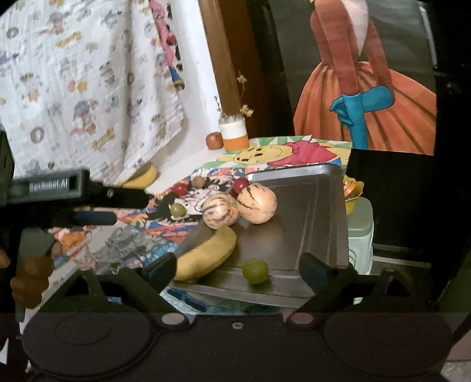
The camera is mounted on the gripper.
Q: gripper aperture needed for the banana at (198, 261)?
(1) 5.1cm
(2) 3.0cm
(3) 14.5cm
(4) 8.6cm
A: 2
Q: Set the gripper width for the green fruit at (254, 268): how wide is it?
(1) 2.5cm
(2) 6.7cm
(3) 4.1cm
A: 1
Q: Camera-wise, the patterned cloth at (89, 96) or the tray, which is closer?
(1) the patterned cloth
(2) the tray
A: 2
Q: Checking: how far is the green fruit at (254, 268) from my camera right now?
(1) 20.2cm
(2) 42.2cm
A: 1
